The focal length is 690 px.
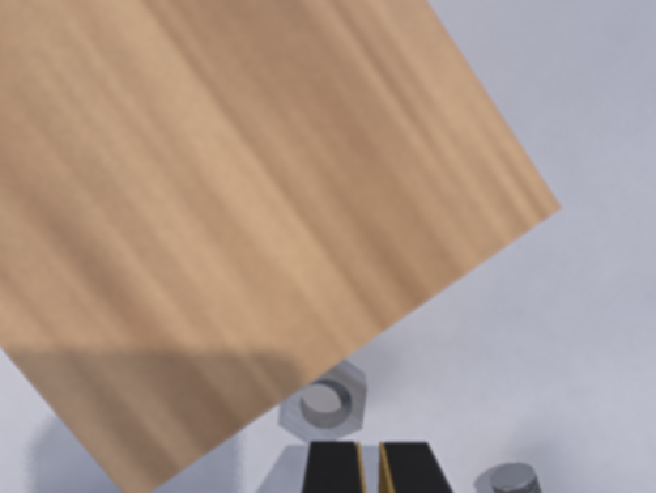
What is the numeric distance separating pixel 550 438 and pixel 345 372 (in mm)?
51

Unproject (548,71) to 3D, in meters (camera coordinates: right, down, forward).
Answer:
(0.045, -0.035, 0.139)

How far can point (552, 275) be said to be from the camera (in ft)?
0.477

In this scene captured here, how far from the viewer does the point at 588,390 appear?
15.0 centimetres

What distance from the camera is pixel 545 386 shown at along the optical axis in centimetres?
14.9

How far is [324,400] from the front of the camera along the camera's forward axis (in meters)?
0.149

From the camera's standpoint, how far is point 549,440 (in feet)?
0.497

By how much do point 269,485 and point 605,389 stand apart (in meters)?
0.077

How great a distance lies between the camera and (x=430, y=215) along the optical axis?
0.080 meters

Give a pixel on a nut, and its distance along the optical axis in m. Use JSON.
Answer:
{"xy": [335, 419], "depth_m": 0.145}

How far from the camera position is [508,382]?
0.490 ft

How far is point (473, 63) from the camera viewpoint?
0.454 feet

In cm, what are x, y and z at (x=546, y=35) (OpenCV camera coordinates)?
(4.4, -4.2, 13.8)

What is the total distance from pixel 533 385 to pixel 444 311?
0.085 ft

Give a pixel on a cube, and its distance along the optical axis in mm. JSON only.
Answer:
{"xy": [199, 171], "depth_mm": 78}
